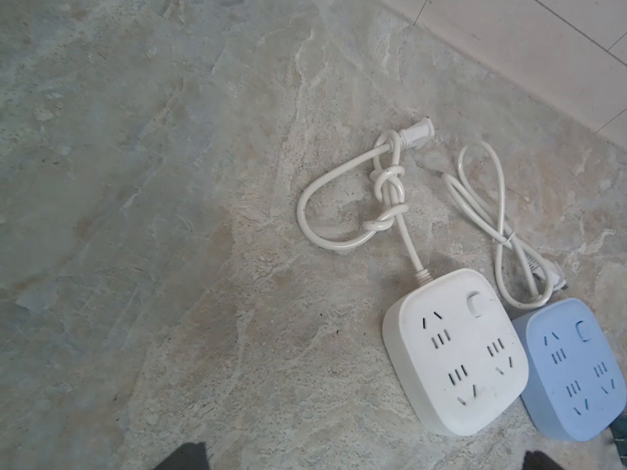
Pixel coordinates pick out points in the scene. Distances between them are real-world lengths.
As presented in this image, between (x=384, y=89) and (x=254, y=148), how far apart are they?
0.521ft

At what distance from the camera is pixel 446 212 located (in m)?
0.310

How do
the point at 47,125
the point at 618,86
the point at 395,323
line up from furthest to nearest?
the point at 618,86, the point at 47,125, the point at 395,323

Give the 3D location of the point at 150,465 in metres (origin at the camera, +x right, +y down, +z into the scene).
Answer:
(-0.083, 0.112, 0.183)

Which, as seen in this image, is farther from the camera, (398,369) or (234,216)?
(234,216)

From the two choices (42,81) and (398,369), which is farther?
(42,81)

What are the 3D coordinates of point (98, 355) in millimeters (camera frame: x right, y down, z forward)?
(-113, 61, 199)

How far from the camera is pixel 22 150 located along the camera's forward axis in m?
0.234

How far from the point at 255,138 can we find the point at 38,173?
0.431 ft

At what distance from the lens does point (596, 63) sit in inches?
16.53

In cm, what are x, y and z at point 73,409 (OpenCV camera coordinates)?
(-11.9, 8.3, 18.6)

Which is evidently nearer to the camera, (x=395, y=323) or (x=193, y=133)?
(x=395, y=323)

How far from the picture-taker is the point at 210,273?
0.231 metres

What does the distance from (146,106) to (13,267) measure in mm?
125

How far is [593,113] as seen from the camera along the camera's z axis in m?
0.473

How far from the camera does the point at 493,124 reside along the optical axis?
387 mm

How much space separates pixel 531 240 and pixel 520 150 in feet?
0.381

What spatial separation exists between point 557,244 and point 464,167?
134 millimetres

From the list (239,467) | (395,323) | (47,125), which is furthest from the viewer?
(47,125)

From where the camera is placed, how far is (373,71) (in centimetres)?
35.9

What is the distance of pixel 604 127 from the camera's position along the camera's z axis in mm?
482

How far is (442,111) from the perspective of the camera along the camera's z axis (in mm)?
367

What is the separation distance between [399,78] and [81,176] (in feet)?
0.961
